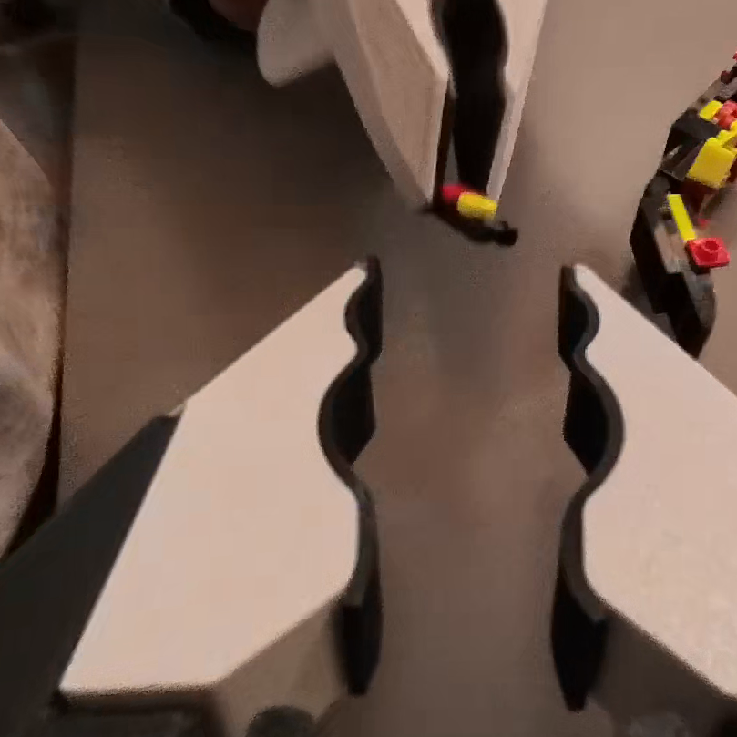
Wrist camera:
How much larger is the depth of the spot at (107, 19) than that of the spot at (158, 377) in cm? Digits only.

7

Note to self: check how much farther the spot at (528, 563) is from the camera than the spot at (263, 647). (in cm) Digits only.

9

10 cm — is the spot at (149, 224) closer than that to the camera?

nope

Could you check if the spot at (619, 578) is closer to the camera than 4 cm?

nope

